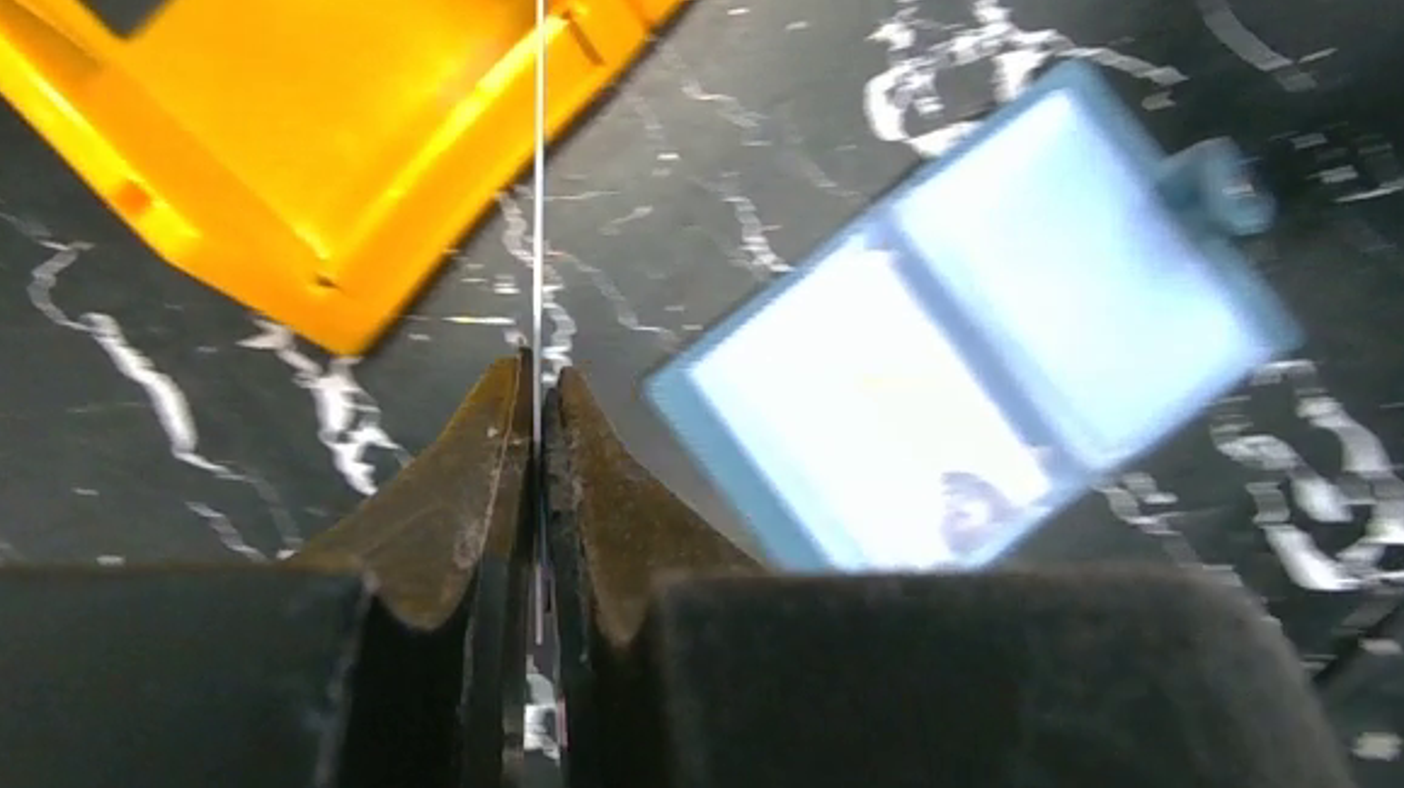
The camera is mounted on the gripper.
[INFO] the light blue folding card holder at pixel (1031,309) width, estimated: 10.1 centimeters
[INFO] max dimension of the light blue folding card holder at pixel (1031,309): 18.1 centimeters
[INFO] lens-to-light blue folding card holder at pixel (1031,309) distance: 29.7 centimeters
